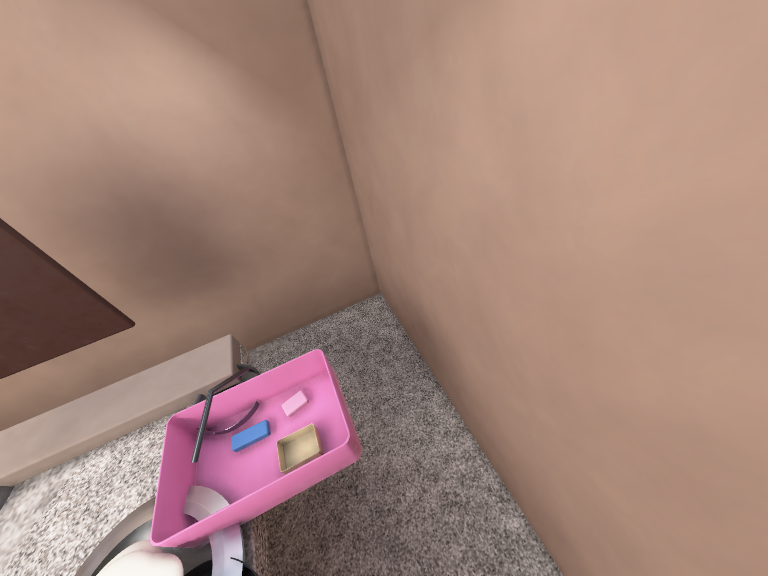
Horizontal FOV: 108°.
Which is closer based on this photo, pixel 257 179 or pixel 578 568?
pixel 578 568

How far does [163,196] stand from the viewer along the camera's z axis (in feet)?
4.479

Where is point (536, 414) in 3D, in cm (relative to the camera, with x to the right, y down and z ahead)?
(44.0, 36.5, 80.1)

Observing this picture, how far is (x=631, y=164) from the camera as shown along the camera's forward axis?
34.4cm

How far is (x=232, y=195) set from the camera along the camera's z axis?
4.875 feet

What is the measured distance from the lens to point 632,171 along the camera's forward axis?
346mm

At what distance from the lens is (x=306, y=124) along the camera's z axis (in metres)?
1.427

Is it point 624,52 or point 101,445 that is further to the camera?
point 101,445

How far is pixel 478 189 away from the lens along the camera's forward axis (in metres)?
0.634

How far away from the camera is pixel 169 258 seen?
5.077ft

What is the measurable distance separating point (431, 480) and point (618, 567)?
32.08 inches

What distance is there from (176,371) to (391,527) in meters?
1.206

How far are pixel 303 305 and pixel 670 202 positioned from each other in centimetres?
206.7

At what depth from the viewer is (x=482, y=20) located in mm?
452

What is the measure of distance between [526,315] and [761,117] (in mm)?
468

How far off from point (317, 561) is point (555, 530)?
3.378ft

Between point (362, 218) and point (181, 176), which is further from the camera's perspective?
point (362, 218)

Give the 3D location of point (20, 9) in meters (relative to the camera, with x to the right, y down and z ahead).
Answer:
(-1.186, -0.909, 0.907)

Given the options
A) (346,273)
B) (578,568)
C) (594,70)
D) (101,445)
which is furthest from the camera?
(346,273)

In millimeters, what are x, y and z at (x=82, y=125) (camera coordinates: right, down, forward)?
(-1210, -652, 1115)

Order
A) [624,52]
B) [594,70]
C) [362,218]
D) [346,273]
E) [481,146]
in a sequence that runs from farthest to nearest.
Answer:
[346,273] → [362,218] → [481,146] → [594,70] → [624,52]

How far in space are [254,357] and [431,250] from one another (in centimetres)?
175.5

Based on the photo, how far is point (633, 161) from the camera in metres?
0.341
